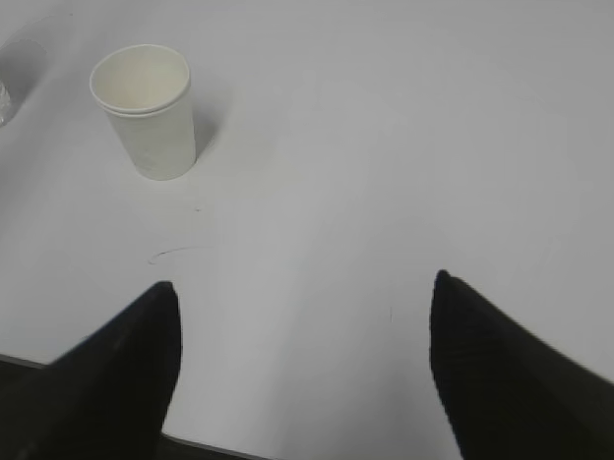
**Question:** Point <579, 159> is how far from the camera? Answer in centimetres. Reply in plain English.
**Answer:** Point <579, 159> sits 44 cm from the camera.

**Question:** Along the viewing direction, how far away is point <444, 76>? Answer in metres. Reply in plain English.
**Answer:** The z-distance from the camera to point <444, 76> is 0.50 m.

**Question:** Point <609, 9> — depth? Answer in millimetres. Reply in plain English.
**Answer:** In camera coordinates, point <609, 9> has a depth of 588 mm.

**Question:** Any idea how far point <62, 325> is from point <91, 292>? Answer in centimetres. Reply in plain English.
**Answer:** The estimated distance from point <91, 292> to point <62, 325> is 3 cm.

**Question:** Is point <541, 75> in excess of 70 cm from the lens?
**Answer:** No.

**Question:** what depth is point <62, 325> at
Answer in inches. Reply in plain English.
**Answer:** The z-distance from the camera to point <62, 325> is 13 in.

